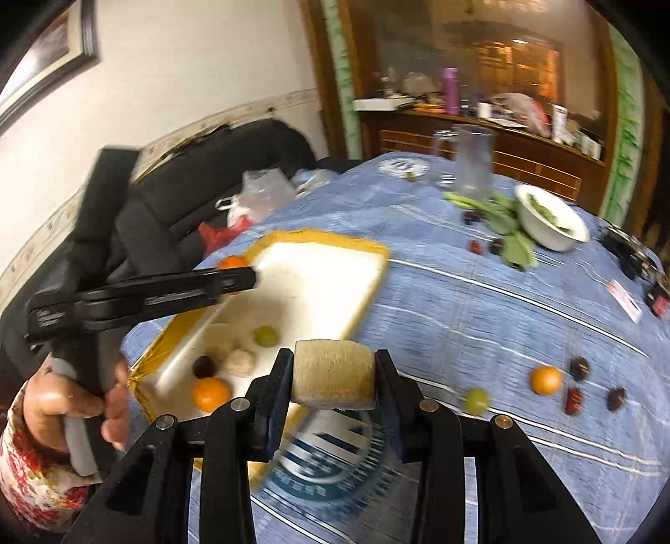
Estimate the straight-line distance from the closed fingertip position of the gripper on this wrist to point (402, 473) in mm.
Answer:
126

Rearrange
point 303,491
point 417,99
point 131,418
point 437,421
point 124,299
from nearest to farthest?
1. point 437,421
2. point 124,299
3. point 303,491
4. point 131,418
5. point 417,99

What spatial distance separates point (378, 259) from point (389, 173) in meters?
0.338

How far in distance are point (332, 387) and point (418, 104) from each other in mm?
1240

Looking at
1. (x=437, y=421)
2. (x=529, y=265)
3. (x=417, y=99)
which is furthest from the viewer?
(x=417, y=99)

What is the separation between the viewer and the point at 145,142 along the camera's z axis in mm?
798

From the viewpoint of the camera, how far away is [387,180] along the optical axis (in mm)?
517

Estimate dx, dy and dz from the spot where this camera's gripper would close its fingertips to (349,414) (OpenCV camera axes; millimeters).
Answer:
(15, 71, 72)

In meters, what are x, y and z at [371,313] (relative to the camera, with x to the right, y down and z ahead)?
(0.045, 0.028, 0.280)

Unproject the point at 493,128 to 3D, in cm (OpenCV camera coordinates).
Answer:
(64.5, -63.8, 72.3)

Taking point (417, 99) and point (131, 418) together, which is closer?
point (131, 418)

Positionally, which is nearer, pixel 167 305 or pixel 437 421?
pixel 437 421

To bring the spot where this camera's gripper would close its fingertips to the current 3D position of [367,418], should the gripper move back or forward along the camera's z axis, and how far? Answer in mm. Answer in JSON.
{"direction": "forward", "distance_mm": 65}

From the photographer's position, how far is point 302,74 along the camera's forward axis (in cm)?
123.1

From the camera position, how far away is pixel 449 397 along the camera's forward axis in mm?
196

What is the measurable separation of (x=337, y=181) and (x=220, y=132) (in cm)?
87.1

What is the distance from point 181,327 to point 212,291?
7.28 inches

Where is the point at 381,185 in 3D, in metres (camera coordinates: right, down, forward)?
(0.105, -0.216, 0.501)

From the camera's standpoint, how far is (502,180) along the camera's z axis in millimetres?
472

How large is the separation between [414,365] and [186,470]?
214 millimetres

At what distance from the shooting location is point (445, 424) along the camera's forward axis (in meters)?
0.065

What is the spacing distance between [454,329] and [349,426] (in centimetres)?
14.7

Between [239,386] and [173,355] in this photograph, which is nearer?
[239,386]

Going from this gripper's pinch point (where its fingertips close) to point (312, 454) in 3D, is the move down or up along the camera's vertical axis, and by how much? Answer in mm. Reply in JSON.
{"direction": "down", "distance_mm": 102}

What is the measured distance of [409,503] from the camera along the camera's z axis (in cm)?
13.7

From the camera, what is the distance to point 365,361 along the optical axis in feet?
0.351

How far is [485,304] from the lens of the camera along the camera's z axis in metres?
0.258
